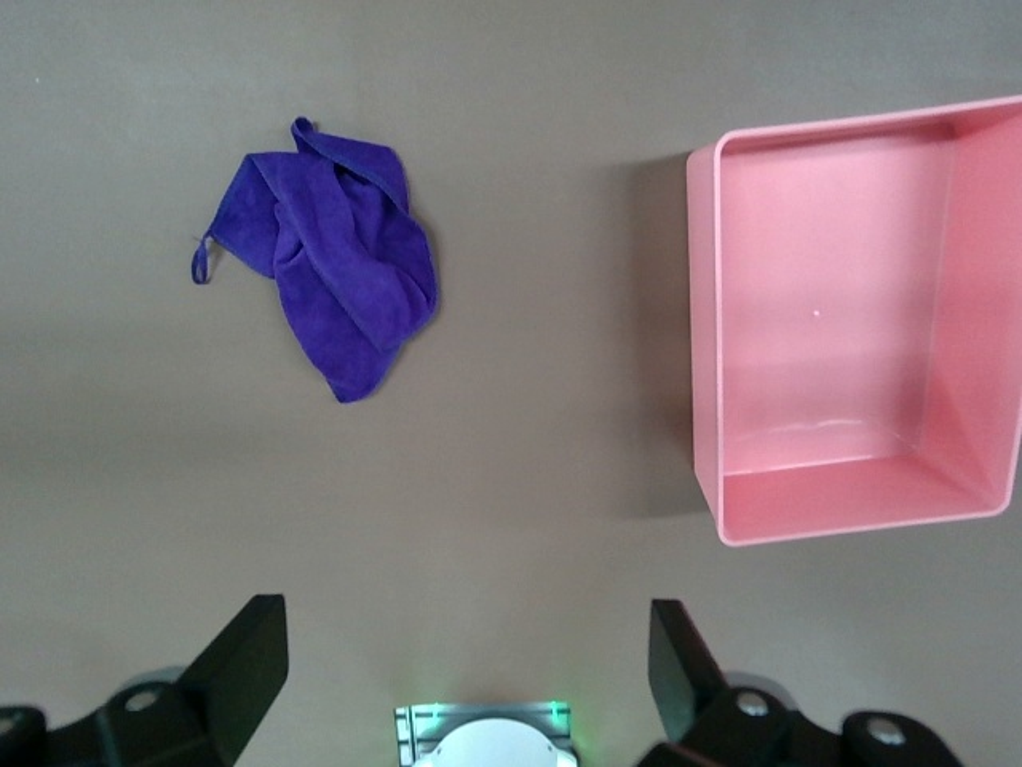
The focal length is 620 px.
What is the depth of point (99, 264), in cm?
52.0
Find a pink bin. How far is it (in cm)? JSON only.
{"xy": [856, 243], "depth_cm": 52.7}
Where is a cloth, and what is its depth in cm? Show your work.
Pixel: (316, 216)
Edge pixels: (238, 171), (425, 324)
Span in the image = sqrt((425 - 238)**2 + (324 - 171)**2) = 242 px
Physical span ~ 19.2 cm
Depth = focal length * physical span / span in the image = 620 * 19.2 / 242 = 49.2 cm
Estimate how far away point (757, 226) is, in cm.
52.1
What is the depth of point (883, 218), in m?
0.521
